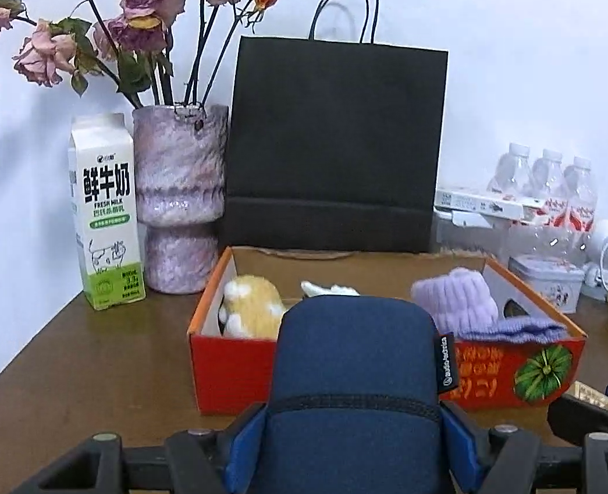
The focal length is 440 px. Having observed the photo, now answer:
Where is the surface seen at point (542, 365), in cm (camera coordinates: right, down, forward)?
(19.6, 9.4, 31.0)

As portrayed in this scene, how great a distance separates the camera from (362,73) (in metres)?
0.484

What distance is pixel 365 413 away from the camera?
12.3cm

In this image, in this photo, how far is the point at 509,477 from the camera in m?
0.069

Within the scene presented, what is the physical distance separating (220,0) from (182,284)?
0.346m

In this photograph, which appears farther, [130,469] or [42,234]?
[42,234]

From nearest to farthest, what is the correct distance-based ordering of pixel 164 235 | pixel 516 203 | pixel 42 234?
pixel 516 203 < pixel 164 235 < pixel 42 234

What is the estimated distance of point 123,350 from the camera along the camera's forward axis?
1.335ft

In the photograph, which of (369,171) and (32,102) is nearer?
(369,171)

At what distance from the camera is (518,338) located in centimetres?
29.3

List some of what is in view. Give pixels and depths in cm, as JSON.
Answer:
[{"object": "yellow plush toy", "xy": [252, 305], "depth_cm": 37.8}, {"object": "blue pouch", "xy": [356, 399], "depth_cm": 12.8}, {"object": "brown table", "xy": [83, 358], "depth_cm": 38.8}, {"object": "milk carton", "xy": [107, 213], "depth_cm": 47.9}]

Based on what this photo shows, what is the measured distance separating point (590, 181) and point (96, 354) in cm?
72.6

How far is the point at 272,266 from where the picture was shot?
516 millimetres

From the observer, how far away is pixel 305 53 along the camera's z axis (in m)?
0.484

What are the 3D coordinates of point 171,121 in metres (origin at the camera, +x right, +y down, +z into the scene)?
(-0.156, -0.149, 0.479)

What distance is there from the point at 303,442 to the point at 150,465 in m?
0.048

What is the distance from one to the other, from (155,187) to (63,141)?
0.831 feet

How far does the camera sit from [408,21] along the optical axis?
1.850ft
